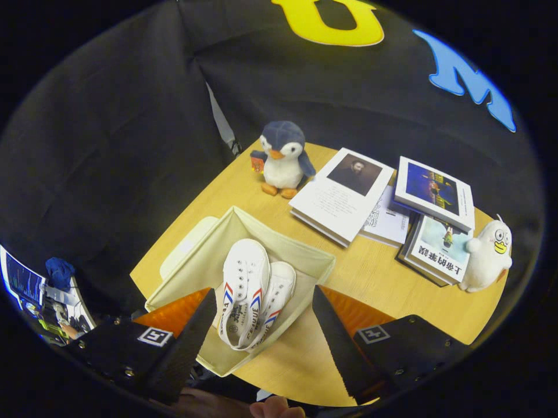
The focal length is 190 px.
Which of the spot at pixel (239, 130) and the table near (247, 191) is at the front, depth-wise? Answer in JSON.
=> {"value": "table near (247, 191)"}
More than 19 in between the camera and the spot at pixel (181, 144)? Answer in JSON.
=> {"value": true}
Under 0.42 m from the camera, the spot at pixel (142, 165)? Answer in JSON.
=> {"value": false}
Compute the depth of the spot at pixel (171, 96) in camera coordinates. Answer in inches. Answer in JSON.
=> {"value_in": 25.4}
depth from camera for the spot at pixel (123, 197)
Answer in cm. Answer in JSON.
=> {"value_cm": 65.0}
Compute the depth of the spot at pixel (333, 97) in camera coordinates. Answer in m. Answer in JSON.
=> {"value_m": 0.528}
